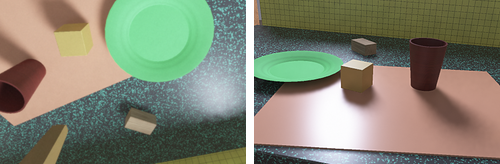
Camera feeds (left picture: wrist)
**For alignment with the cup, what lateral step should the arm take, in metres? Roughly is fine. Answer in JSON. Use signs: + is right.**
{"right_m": -0.28}

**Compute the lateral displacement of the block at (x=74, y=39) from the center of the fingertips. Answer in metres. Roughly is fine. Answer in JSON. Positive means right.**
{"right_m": -0.14}

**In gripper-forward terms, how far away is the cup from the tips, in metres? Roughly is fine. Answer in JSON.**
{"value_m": 0.19}

